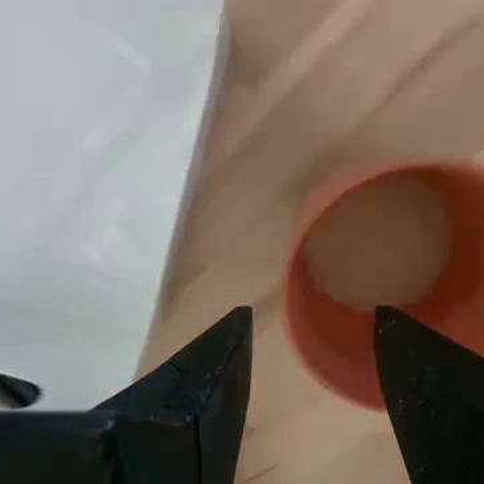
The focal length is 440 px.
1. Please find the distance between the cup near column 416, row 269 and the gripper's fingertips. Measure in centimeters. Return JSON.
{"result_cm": 13.8}
